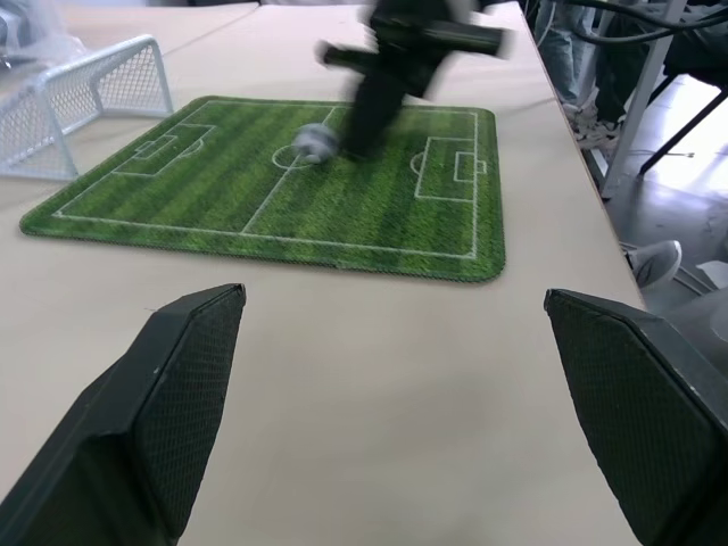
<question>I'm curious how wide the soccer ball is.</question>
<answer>0.025 m</answer>
